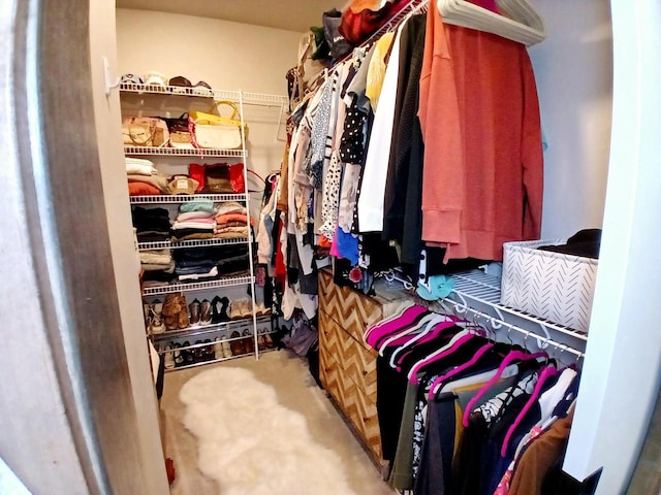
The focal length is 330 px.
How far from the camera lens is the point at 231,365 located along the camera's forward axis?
2480 millimetres

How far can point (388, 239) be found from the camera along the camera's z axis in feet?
3.32

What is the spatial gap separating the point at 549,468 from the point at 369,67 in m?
1.22

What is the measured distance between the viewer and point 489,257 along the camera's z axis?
39.9 inches

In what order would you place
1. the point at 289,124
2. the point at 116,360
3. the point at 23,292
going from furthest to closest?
the point at 289,124, the point at 116,360, the point at 23,292

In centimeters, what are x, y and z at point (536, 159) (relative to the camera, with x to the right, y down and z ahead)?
(67, -29, 106)

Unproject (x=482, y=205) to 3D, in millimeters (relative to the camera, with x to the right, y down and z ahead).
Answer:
(464, -127, 992)

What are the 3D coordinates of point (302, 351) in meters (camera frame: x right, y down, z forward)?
(-0.22, 0.82, 2.56)

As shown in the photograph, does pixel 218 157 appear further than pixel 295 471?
Yes

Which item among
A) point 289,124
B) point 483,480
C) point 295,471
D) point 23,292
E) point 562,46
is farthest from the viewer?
point 289,124

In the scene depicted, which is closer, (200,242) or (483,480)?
(483,480)

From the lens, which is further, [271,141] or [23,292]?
[271,141]

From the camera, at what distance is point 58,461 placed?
31cm

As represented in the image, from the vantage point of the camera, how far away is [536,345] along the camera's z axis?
1175 mm

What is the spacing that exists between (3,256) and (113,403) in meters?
0.20

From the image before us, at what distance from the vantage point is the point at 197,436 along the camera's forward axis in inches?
69.1

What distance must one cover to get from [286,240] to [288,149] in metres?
0.58

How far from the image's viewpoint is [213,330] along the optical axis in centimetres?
270

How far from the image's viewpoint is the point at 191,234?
2.26 metres

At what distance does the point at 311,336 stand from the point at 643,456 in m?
2.22

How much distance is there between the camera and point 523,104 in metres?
1.07

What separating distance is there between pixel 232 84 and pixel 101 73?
2.13 meters

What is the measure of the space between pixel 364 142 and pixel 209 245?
1.72m
